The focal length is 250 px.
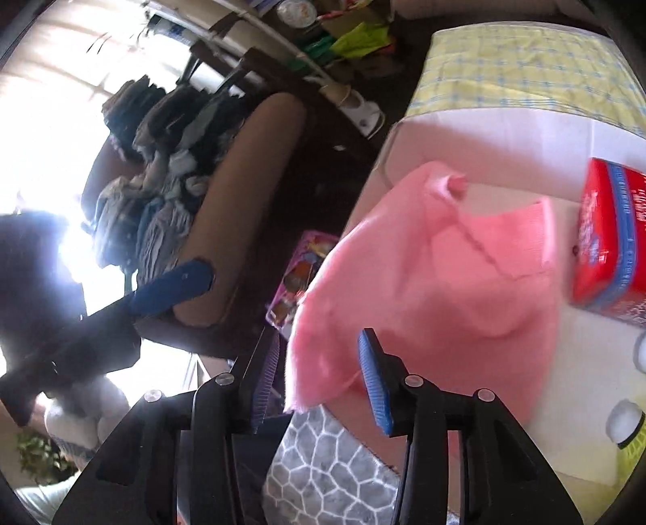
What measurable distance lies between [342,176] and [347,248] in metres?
0.76

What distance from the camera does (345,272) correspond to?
0.13 meters

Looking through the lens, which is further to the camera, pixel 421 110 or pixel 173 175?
pixel 173 175

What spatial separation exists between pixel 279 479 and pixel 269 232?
0.60m

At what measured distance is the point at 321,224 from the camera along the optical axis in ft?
2.70

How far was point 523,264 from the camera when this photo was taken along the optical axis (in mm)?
119

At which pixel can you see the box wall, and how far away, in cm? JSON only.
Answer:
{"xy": [464, 137], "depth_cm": 13.6}

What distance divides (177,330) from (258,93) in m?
0.73

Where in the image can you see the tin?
[614, 242]

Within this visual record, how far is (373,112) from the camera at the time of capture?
90.1 centimetres

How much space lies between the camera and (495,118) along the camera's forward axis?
106 millimetres

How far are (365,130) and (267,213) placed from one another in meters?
0.58

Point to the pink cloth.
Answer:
[436,279]

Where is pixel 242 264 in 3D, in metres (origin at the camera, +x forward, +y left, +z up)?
(0.636, 0.195, 0.009)

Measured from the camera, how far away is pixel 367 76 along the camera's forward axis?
3.284 feet

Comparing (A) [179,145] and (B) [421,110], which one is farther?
(A) [179,145]

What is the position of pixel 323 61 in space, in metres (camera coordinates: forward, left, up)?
(1.017, -0.037, 1.134)

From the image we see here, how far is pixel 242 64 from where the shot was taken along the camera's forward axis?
19.87 inches

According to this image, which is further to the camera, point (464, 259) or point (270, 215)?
point (270, 215)

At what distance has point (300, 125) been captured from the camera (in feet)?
2.07
